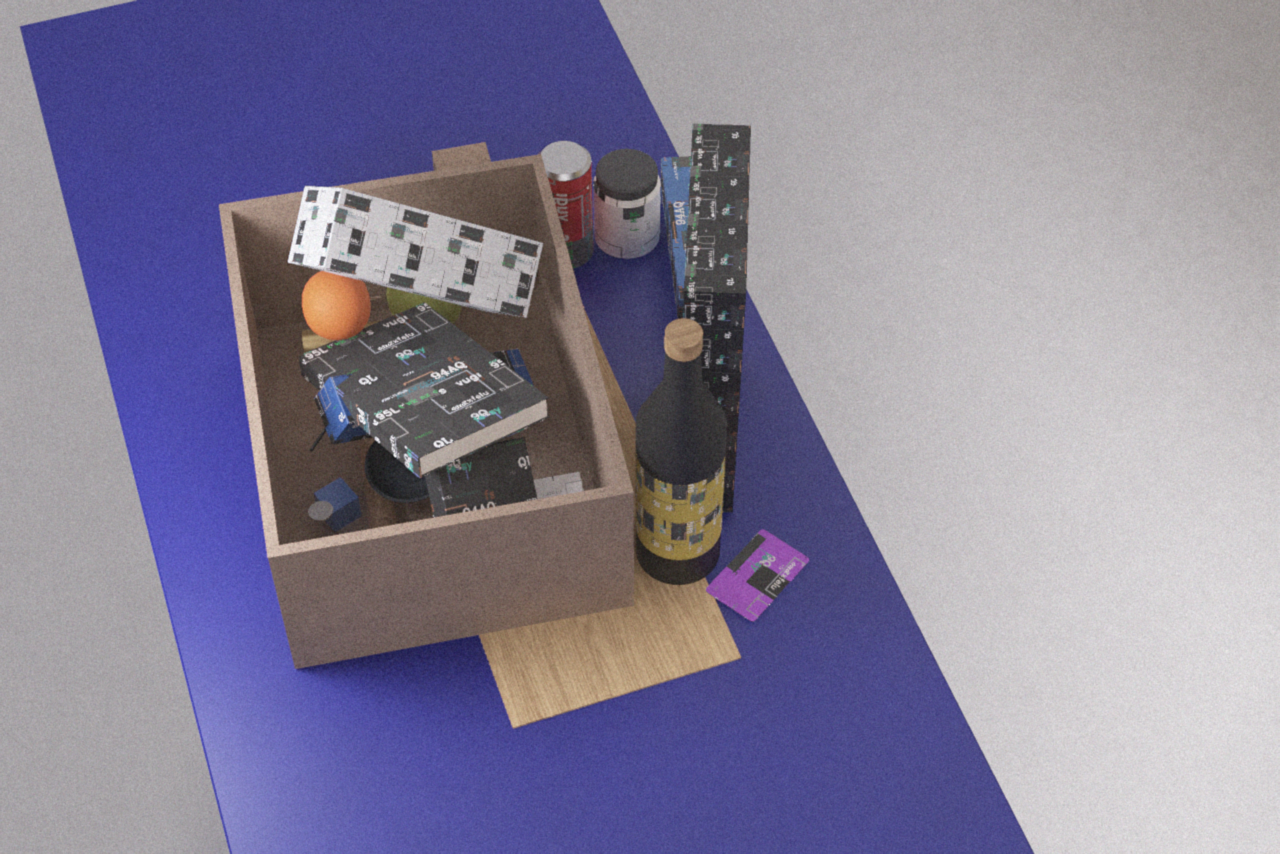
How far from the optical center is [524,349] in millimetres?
2046

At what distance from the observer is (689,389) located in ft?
5.581

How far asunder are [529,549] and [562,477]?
116 mm

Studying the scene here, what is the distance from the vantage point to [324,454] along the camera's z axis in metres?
1.968

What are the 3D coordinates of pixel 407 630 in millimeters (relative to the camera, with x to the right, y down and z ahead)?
(-200, 175, 1820)

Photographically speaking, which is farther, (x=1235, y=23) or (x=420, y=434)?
(x=1235, y=23)

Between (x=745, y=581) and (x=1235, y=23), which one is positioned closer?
(x=745, y=581)

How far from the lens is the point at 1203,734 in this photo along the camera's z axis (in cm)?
283.4

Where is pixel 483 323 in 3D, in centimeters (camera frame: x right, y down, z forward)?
(-15.3, -10.1, 206.7)

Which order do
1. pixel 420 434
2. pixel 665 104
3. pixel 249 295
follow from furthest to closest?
pixel 665 104 → pixel 249 295 → pixel 420 434

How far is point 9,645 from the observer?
2.918 meters

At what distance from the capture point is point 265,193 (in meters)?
2.182

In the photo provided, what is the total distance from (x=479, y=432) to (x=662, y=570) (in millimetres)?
212

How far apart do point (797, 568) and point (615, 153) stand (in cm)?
46.7

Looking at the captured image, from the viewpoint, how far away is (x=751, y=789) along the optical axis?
1.760 meters

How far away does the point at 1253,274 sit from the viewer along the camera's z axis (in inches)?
131.61

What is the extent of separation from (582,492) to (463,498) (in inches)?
4.87
